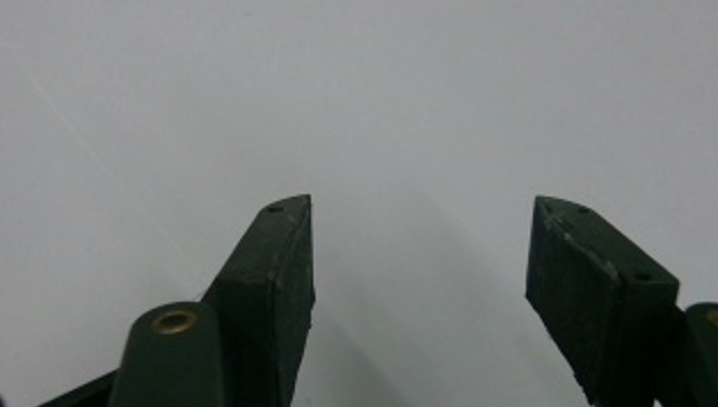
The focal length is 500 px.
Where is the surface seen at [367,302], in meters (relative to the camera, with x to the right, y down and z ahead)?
(0.003, 0.030, 0.149)

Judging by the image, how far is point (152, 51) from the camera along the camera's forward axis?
0.592ft

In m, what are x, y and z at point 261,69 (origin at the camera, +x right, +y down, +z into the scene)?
(-0.036, -0.050, 0.186)

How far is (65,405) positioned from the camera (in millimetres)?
65

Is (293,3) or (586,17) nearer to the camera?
(293,3)

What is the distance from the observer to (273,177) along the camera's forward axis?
0.540ft

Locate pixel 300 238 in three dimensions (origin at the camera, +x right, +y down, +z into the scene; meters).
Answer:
(-0.010, 0.006, 0.089)

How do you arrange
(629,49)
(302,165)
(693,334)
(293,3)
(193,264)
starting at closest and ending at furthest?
(693,334), (193,264), (302,165), (293,3), (629,49)

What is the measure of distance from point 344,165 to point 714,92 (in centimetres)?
19.4

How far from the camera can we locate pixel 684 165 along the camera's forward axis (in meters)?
0.205

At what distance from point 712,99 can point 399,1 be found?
0.519 ft

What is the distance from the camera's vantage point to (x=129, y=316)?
13.6cm

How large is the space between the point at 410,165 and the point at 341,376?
3.01 inches

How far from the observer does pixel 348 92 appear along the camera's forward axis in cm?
18.8

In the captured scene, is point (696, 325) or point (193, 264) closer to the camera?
point (696, 325)

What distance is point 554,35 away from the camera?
231 millimetres

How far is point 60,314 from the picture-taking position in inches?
5.23

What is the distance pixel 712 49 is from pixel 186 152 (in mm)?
266

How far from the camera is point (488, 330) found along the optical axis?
15.2 cm

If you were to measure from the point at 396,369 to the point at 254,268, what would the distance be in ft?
0.265

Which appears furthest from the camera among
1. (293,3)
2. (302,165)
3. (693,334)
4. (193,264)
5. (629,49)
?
(629,49)

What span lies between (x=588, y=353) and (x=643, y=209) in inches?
5.35

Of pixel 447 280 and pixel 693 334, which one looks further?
pixel 447 280
